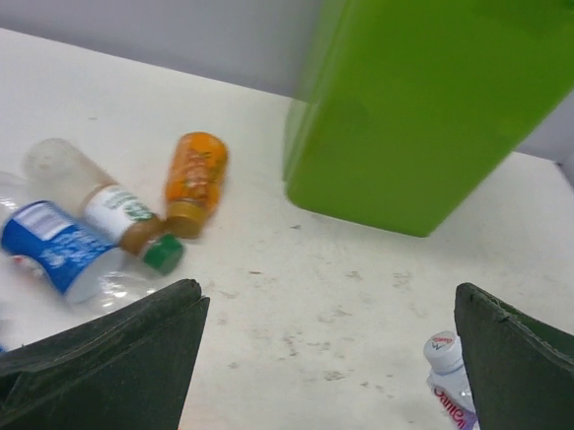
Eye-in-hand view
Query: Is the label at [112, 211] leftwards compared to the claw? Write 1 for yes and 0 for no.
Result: 1
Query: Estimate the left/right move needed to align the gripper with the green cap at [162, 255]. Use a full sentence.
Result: The left/right displacement of the green cap at [162, 255] relative to the tool tip is 16.5 cm to the left.
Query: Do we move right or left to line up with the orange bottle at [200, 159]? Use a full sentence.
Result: To center on the orange bottle at [200, 159], the arm must translate left.
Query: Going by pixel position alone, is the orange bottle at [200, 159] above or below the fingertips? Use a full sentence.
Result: In the image, the orange bottle at [200, 159] is above the fingertips.
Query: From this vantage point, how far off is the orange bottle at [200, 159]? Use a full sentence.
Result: Relative to the camera, the orange bottle at [200, 159] sits at a depth of 46.0 cm.
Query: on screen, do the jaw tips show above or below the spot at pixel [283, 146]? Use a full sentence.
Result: The jaw tips appear below the spot at pixel [283, 146] in the photo.
